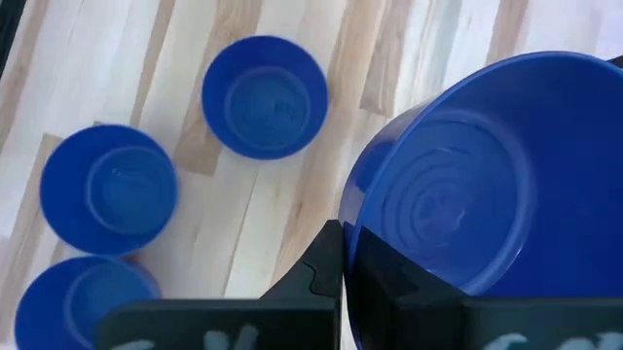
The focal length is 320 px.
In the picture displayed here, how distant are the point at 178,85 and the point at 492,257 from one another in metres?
0.322

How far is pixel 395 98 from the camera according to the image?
350 millimetres

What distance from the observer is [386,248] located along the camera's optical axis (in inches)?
3.24

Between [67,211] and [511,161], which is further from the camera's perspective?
[67,211]

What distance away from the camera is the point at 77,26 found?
1.066ft

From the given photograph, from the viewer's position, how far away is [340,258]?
77 mm

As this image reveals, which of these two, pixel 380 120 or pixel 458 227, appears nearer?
pixel 458 227

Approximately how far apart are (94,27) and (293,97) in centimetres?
22.0

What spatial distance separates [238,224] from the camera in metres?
0.328

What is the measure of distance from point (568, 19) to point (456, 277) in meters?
0.406

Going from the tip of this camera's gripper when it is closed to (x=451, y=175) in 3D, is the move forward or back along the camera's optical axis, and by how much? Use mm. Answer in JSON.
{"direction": "forward", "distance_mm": 24}

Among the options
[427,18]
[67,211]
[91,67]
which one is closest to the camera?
[67,211]

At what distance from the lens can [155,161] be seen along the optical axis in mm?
323

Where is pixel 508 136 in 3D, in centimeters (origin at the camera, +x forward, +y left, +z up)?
(13.2, -8.3, 1.7)

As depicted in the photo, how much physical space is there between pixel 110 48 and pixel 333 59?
23.6cm

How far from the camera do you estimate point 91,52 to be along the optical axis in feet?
1.066

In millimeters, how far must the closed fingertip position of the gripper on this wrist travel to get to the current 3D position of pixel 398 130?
39

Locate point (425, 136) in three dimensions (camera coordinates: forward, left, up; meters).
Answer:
(0.127, -0.046, 0.016)

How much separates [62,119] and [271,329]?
0.386m

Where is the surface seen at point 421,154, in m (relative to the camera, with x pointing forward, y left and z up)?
(0.128, -0.044, 0.009)

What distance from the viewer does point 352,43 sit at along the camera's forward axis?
349mm

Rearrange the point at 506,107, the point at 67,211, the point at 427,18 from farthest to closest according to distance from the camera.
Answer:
the point at 427,18 → the point at 67,211 → the point at 506,107

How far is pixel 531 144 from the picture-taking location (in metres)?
0.130

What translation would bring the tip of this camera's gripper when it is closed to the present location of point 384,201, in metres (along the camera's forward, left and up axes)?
(0.018, -0.019, 0.008)

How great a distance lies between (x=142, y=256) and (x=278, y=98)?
214 millimetres

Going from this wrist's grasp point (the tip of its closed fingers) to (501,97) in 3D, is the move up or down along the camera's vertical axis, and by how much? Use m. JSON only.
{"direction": "up", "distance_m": 0.048}

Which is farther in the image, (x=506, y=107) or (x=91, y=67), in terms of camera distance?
(x=91, y=67)
